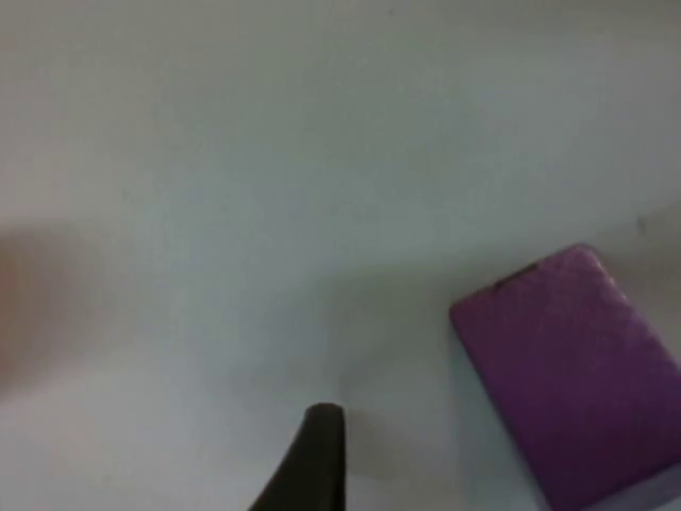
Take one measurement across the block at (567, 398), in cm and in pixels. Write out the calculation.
Actual size: about 3.0 cm
Edges: (507, 430), (665, 348)
Size in the image = sqrt((665 - 507)^2 + (430 - 348)^2) = 178 px
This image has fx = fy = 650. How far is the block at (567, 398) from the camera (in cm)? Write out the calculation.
Distance = focal length * actual size / size in the image = 650 * 3.0 / 178 = 11.0 cm
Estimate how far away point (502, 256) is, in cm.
12.4
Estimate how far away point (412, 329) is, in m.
0.13
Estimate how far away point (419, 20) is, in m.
0.12
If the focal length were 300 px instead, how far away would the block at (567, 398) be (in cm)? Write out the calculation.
Distance = focal length * actual size / size in the image = 300 * 3.0 / 178 = 5.1 cm
